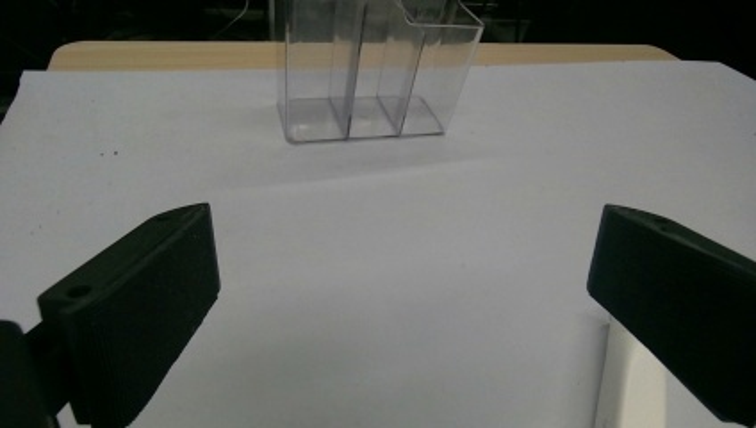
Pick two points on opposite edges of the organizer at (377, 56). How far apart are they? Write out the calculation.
Real size ≈ 12.8 cm
Edges: (279, 71), (466, 71)
Size in the image = 466 - 279 = 187 px
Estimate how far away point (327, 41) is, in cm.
22.9
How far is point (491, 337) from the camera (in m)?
0.196
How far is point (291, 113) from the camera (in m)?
0.256
